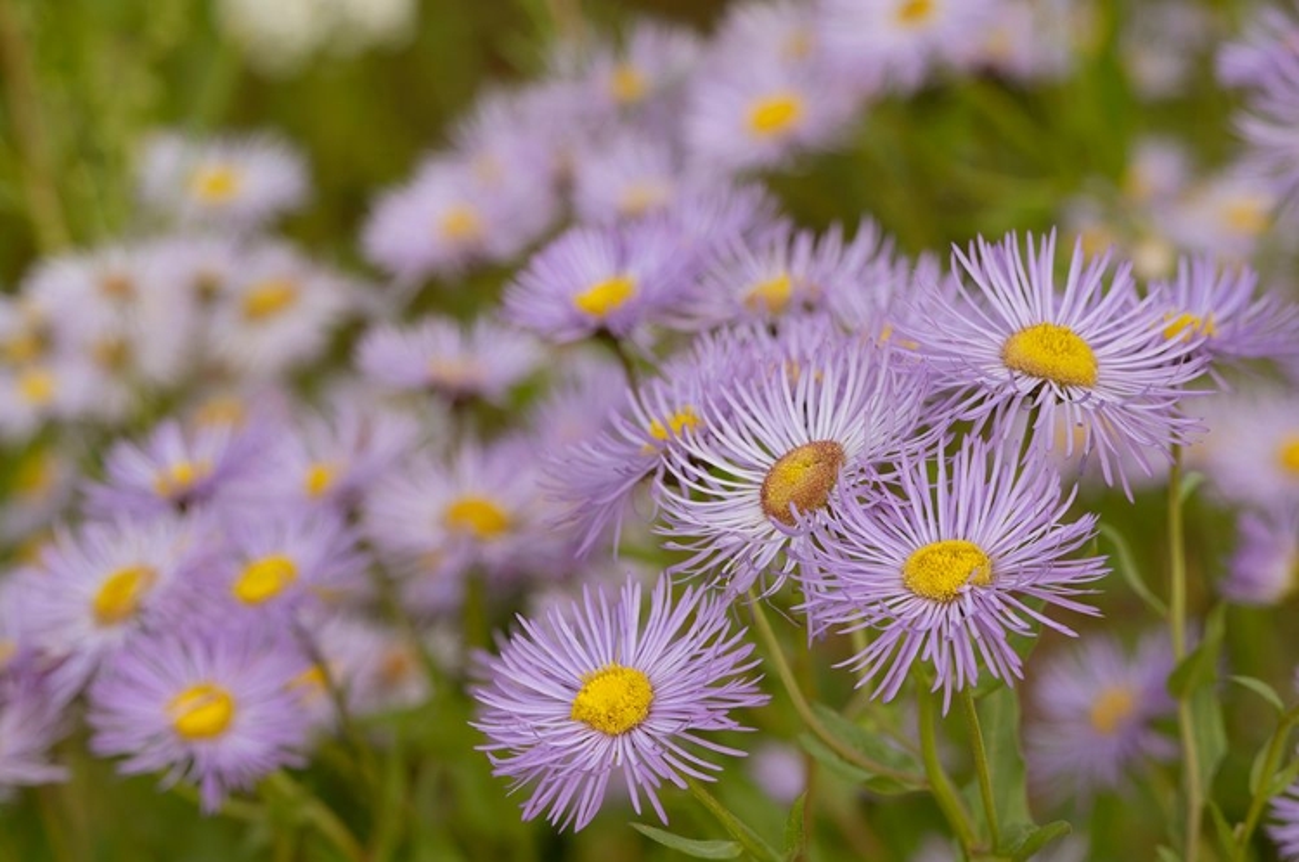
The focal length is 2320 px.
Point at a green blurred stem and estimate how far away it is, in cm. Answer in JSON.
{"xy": [807, 707], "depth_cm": 35.9}
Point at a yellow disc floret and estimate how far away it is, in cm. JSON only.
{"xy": [1052, 355], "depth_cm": 34.6}
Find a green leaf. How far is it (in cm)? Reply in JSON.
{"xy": [1131, 570], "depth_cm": 38.5}
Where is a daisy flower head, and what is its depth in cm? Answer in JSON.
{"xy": [950, 565], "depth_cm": 32.6}
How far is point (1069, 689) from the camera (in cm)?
50.3
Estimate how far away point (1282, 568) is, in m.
0.435
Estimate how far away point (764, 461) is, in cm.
35.6
